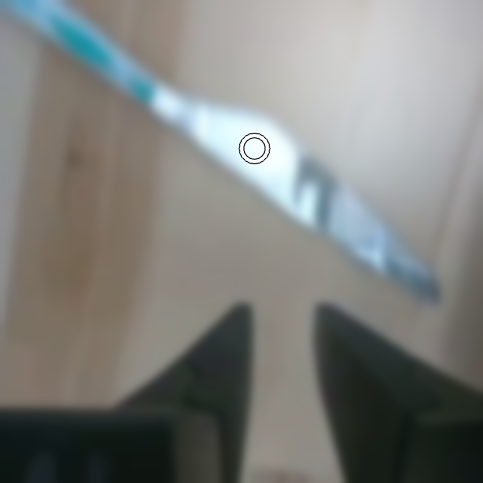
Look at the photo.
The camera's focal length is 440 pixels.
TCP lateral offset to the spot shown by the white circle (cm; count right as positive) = -0.7
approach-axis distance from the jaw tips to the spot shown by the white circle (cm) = 3.8
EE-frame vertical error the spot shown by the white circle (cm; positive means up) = 3.7
